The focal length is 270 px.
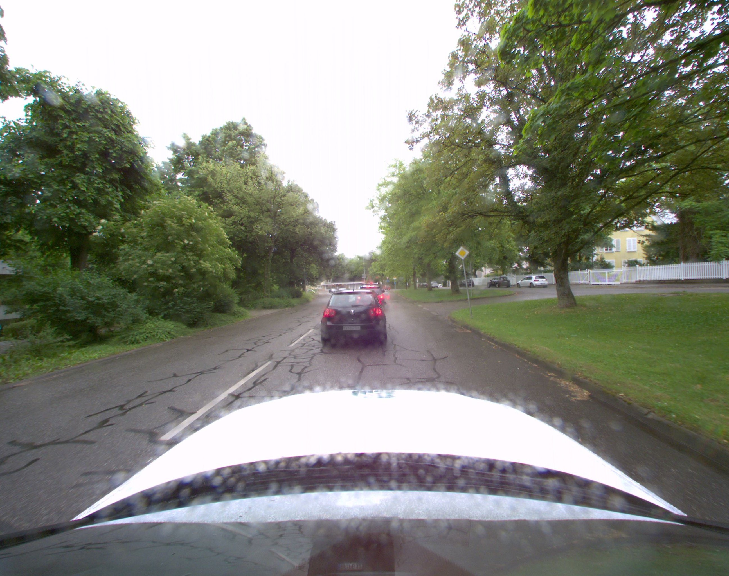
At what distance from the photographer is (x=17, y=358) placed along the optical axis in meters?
6.78

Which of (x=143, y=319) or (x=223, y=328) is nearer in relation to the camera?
(x=143, y=319)

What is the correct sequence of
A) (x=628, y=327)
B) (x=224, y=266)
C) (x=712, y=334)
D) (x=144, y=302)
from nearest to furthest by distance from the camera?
(x=712, y=334)
(x=628, y=327)
(x=144, y=302)
(x=224, y=266)

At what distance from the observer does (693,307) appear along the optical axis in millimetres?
8816

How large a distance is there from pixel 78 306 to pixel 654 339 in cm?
1538

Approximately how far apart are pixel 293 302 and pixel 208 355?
18687 millimetres

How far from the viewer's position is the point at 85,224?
437 inches

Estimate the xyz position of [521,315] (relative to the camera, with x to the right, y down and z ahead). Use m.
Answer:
(5.91, 1.12, 10.61)

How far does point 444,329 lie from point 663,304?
803 centimetres

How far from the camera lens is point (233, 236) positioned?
75.3 feet

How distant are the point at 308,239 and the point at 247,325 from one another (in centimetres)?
1848

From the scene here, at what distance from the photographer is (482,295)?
22.3 m

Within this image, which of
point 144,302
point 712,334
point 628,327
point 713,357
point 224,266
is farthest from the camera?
point 224,266

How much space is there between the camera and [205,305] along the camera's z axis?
11.5 meters

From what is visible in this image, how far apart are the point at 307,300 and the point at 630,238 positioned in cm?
4707

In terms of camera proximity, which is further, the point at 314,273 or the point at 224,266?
the point at 314,273

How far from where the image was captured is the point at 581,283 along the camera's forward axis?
30931 millimetres

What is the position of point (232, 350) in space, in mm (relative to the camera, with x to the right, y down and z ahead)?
(-3503, 1624, 6987)

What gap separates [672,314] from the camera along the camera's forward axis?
7.94m

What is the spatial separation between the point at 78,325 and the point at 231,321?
5.47 metres

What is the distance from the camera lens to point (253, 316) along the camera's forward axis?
55.3 ft

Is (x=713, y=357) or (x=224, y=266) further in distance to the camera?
(x=224, y=266)

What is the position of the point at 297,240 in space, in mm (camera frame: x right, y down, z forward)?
(-7524, -4777, 28471)
